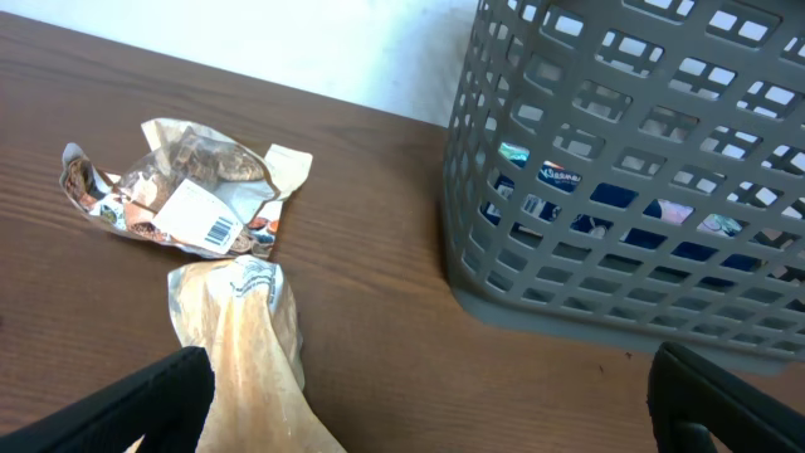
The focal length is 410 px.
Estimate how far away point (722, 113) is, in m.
0.18
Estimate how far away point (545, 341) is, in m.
0.33
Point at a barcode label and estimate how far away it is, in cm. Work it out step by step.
Position in the image: (194, 218)
Edge pixels: (168, 200), (233, 242)
Size in pixels = √((233 − 168)² + (242 − 200)²) = 77 px
Real size ≈ 4.9 cm
Distance from the camera = focal length × real size ÷ size in pixels = 410 × 4.9 ÷ 77 = 26.1 cm
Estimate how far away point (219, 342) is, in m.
0.20
